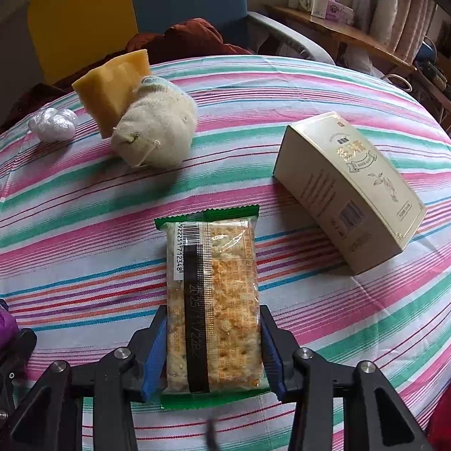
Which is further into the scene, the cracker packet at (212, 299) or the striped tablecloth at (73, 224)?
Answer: the striped tablecloth
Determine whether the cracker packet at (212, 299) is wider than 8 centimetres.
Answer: no
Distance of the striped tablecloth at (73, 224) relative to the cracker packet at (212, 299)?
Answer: 12.3 centimetres
